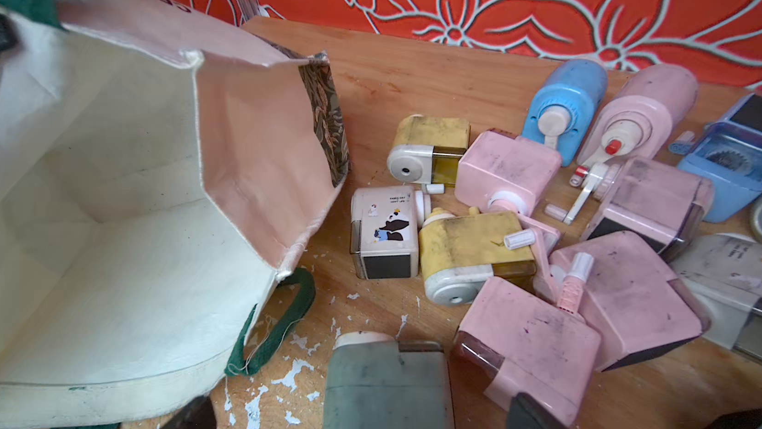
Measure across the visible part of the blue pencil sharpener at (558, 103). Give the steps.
Real size ~ 5.5 cm
Edge pixels: (537, 93), (591, 120)
Size in pixels = sqrt((591 - 537)**2 + (120 - 93)**2) = 60 px
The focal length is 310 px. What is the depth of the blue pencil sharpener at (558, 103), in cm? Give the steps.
Distance = focal length * real size / size in pixels = 310 * 5.5 / 60 = 28.4 cm
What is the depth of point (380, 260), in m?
0.274
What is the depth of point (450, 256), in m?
0.252
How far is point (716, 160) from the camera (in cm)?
26.3
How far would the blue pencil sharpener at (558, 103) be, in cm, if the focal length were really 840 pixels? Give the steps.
Distance = focal length * real size / size in pixels = 840 * 5.5 / 60 = 77.0 cm
